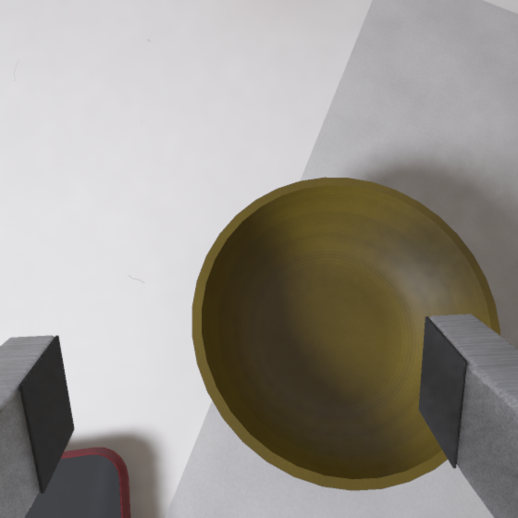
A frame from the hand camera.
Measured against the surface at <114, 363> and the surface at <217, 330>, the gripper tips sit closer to the surface at <217, 330>.
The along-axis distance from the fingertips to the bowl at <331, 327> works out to 7.1 cm.
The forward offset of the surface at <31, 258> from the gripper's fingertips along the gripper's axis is 8.5 cm.
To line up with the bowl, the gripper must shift right.
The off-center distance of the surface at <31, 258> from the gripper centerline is 7.5 cm to the left.
